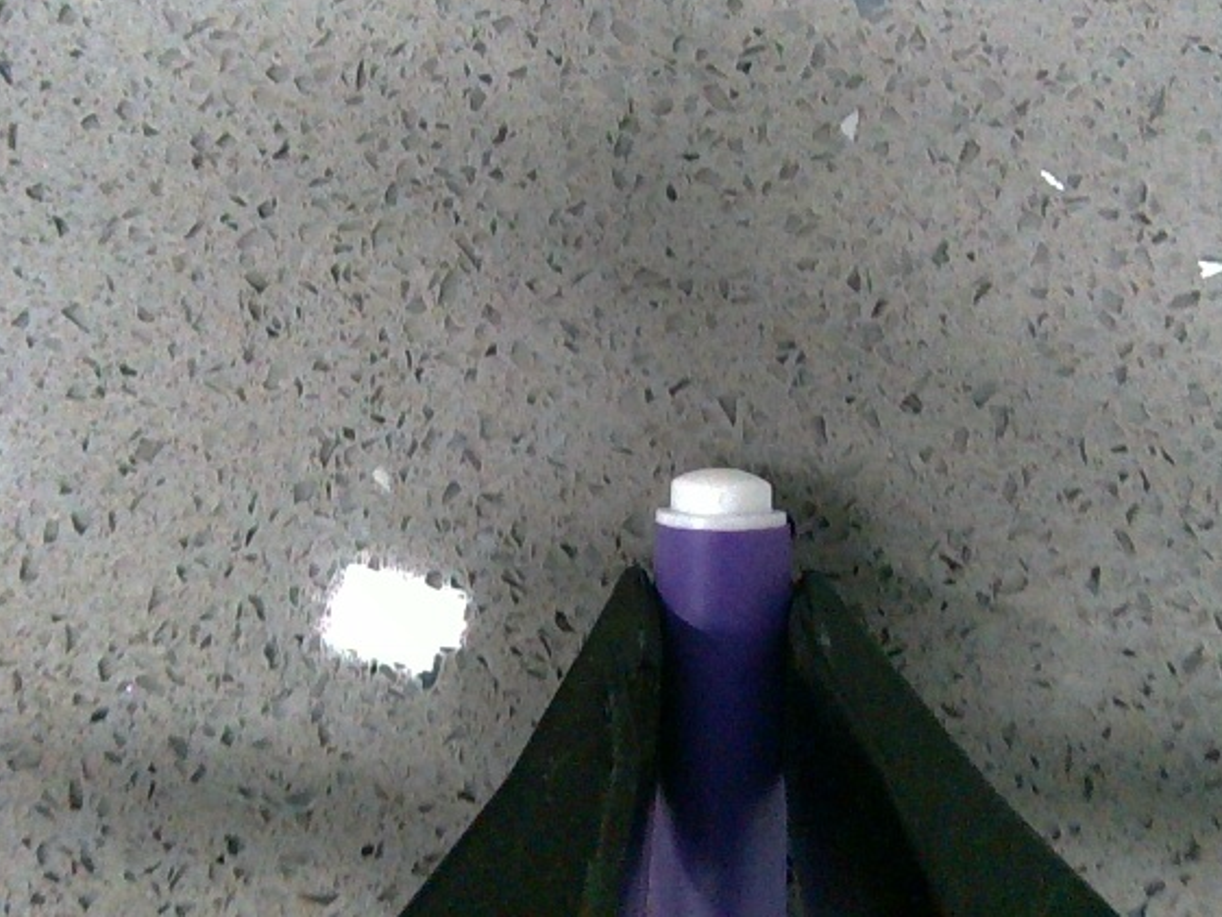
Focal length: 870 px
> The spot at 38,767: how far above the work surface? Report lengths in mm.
0
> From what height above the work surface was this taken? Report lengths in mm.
112
